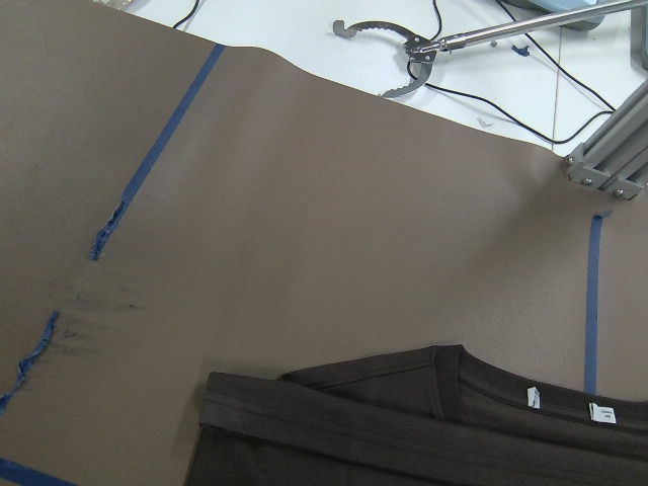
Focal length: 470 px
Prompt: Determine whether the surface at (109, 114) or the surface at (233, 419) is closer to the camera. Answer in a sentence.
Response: The surface at (233, 419) is the nearer one.

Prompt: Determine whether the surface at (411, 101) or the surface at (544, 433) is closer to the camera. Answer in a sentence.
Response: The surface at (544, 433) is the nearer one.

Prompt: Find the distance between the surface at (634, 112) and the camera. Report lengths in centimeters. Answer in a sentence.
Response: Its depth is about 38.1 centimetres.

